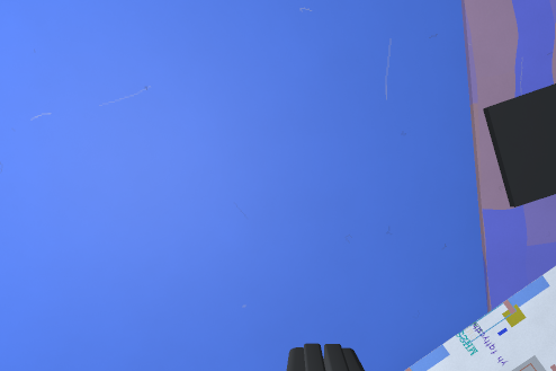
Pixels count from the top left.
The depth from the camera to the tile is 167 mm.
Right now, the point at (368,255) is 91 mm from the gripper tips.
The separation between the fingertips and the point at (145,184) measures 136 mm.
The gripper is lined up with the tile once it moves 121 mm right and 80 mm up.
